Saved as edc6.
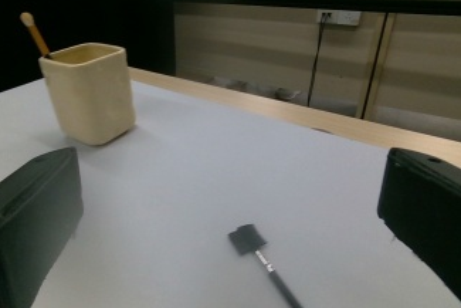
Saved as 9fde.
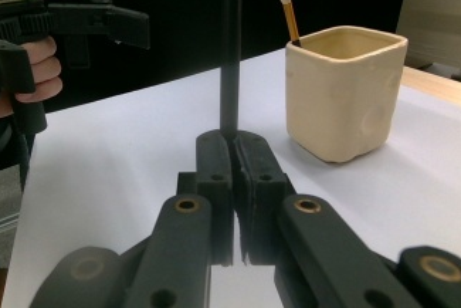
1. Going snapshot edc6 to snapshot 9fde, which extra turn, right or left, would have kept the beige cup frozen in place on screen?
Right
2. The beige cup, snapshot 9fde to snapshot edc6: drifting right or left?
Left
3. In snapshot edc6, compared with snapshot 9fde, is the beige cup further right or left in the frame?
Left
